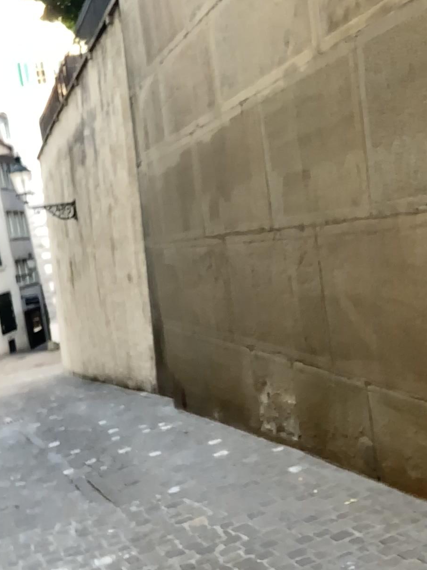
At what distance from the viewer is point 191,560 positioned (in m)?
3.61

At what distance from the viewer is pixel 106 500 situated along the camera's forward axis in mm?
4918

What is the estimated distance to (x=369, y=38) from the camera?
11.9 feet

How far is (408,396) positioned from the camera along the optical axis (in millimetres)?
3829

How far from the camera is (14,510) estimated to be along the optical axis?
4978 mm

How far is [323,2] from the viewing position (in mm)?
4036

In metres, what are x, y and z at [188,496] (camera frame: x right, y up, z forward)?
(-0.15, -1.30, 4.68)

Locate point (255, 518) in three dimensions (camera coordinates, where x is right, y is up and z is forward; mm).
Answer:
(224, -1236, 4040)

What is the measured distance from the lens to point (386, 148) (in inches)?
143

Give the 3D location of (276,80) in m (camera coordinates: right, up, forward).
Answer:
(0.40, 1.27, 4.75)

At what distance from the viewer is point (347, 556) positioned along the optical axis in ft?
10.7

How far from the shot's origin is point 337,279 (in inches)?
172
